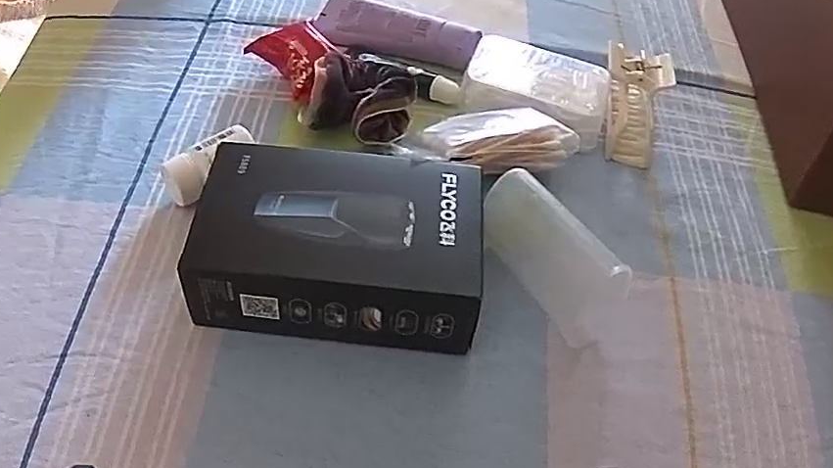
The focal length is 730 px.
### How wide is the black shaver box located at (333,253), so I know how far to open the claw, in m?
0.089m

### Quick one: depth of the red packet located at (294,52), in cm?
41.6cm

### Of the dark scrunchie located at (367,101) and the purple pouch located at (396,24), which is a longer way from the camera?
The purple pouch

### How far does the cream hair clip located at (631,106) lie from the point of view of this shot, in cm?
39.2cm

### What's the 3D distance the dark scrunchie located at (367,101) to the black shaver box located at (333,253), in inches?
4.4in

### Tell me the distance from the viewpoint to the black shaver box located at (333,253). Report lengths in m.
0.304m

